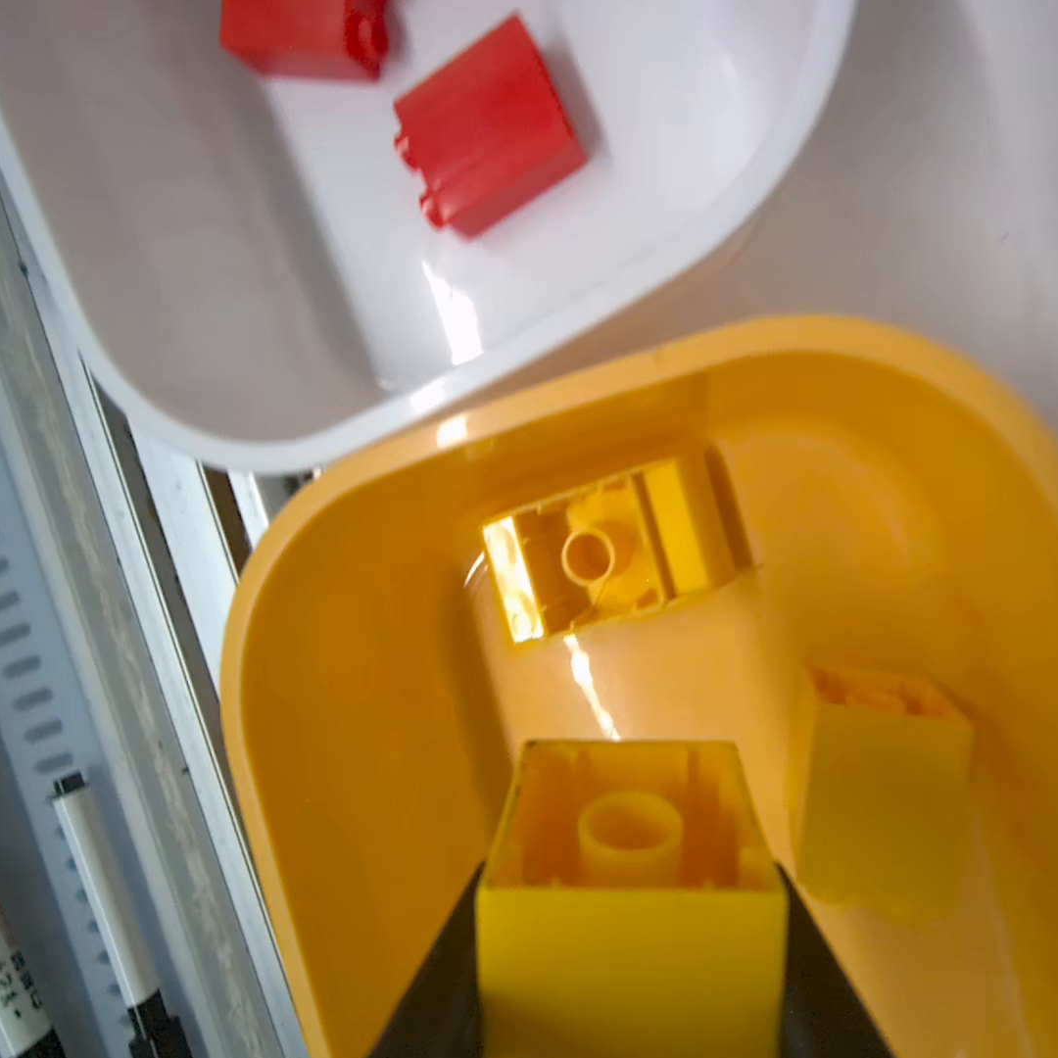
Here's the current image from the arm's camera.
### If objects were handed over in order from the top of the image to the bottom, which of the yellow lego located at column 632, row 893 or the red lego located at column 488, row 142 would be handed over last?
The yellow lego.

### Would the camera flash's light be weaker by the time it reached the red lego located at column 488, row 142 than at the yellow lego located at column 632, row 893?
Yes.

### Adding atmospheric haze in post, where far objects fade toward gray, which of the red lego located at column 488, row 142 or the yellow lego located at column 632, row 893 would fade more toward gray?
The red lego.

